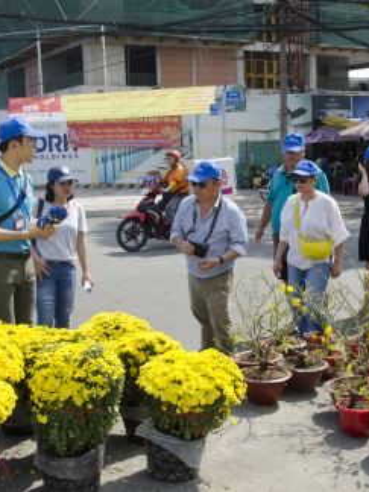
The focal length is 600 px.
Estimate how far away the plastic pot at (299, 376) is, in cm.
429.3
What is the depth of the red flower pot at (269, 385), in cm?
405.9
